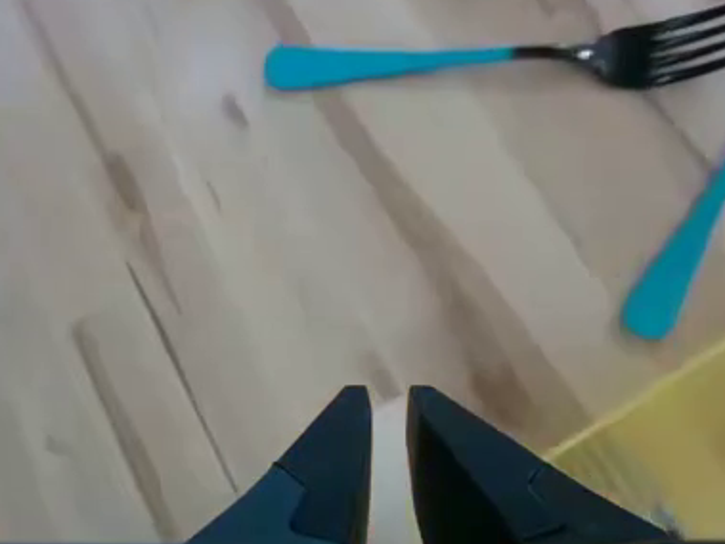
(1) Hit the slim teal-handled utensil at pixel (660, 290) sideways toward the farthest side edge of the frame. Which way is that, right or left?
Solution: Left.
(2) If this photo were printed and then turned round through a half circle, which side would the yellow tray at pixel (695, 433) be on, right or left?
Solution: Left.
